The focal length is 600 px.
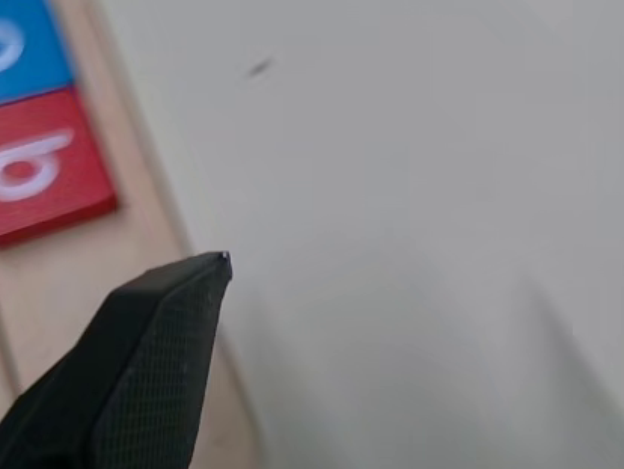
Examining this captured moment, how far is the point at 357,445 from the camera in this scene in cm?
14.2

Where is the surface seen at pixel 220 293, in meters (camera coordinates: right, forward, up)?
(-0.015, 0.102, -0.010)

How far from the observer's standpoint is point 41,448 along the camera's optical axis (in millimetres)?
59

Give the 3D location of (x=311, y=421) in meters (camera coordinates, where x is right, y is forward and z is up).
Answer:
(0.000, 0.142, -0.044)

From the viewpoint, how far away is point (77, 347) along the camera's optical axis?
0.070m

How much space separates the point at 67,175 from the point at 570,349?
13.3 centimetres

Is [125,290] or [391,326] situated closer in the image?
[125,290]

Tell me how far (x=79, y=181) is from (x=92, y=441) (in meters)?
0.093

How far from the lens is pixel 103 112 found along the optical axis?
0.502 ft

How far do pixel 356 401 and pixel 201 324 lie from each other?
6.7 cm

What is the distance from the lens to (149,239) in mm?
147

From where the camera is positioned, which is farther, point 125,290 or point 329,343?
point 329,343

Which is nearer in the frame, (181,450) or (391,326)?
(181,450)

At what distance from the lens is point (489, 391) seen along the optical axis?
14.9cm

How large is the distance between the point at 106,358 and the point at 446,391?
102 mm

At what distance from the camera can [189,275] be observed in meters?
0.089

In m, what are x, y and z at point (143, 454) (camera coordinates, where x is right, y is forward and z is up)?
(-0.019, 0.070, -0.025)

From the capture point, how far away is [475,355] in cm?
15.2

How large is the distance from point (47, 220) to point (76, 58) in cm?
4.4

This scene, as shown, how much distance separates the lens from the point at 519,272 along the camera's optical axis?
0.160 meters

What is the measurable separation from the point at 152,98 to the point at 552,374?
0.422ft
